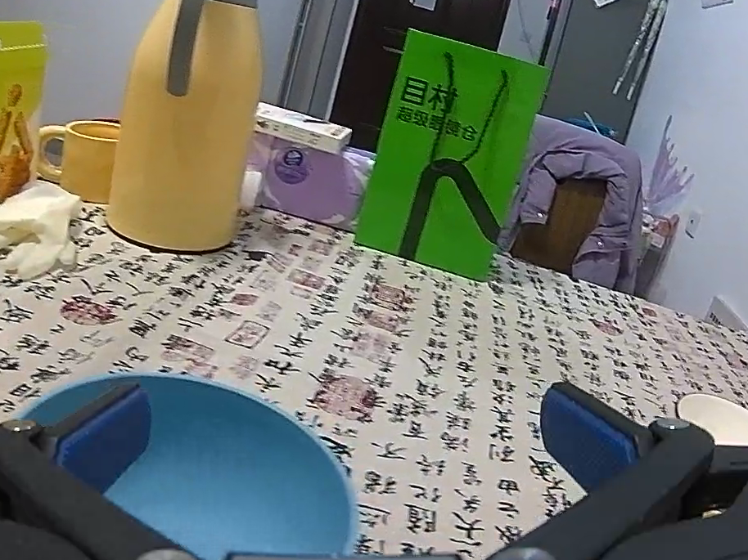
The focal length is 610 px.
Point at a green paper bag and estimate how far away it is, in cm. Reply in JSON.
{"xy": [461, 108], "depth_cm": 71.7}
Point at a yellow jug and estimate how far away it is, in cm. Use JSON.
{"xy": [197, 64], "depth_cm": 55.3}
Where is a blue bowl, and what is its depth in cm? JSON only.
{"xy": [229, 473], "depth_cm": 29.5}
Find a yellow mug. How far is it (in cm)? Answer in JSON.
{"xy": [84, 171], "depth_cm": 67.5}
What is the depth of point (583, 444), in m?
0.116
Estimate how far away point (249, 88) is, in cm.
60.5
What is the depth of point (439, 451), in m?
0.411
